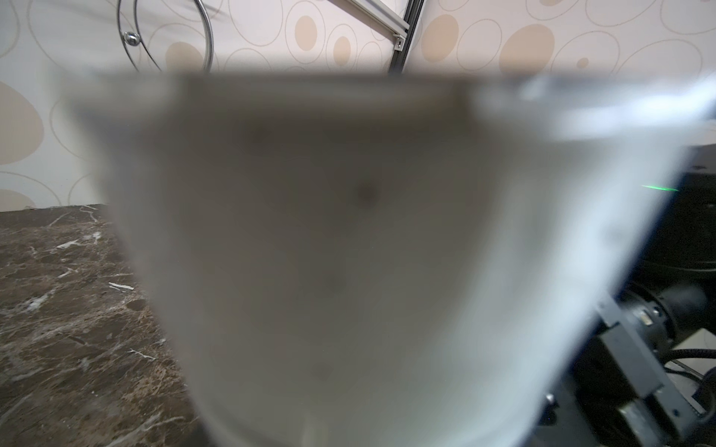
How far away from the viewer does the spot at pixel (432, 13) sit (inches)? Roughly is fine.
27 inches.
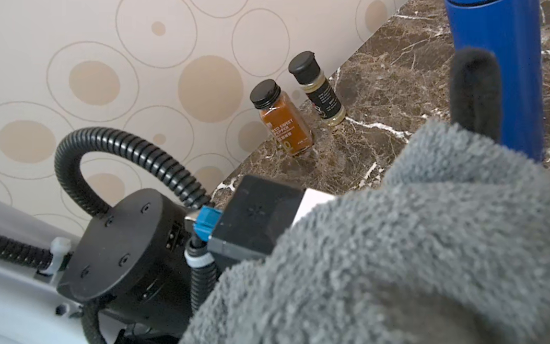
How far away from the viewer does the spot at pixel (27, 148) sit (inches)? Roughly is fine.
22 inches.
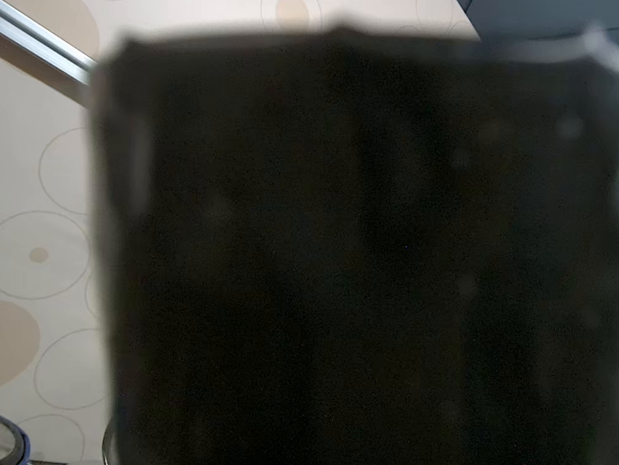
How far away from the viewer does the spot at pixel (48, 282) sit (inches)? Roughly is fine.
23 inches.
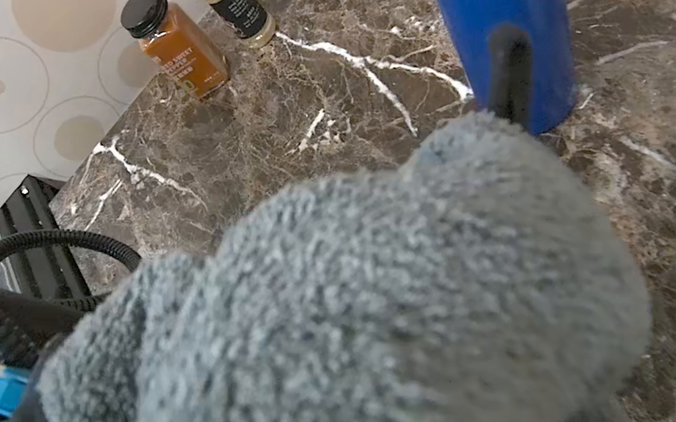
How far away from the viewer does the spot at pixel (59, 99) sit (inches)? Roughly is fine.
22 inches.
